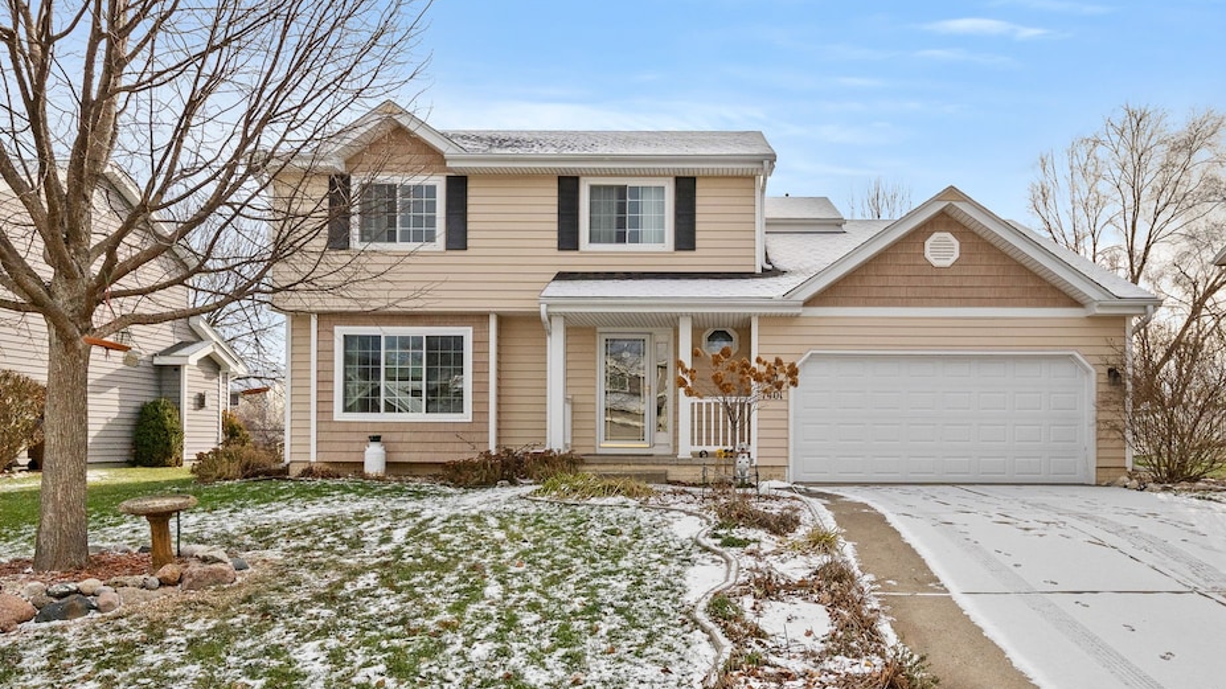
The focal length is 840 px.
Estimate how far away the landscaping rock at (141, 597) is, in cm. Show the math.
Edges: (119, 596), (160, 591)
Actual span ≈ 29.5 cm
Span in the image = √((160 − 119)² + (596 − 591)²) = 41 px
Distance = focal length × actual span ÷ span in the image = 840 × 29.5 ÷ 41 = 604.4 cm
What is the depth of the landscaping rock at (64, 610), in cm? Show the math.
Edges: (34, 619), (92, 603)
Actual span ≈ 41.3 cm
Span in the image = √((92 − 34)² + (619 − 603)²) = 60 px
Distance = focal length × actual span ÷ span in the image = 840 × 41.3 ÷ 60 = 578.2 cm
